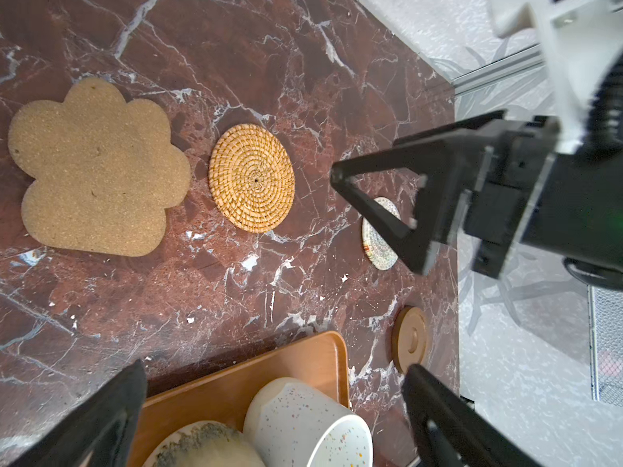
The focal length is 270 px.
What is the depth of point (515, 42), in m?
0.556
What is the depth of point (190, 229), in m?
0.246
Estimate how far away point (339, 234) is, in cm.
37.0
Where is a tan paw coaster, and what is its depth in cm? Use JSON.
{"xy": [94, 171], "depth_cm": 19.8}
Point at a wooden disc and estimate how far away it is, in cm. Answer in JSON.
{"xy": [409, 338], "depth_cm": 46.3}
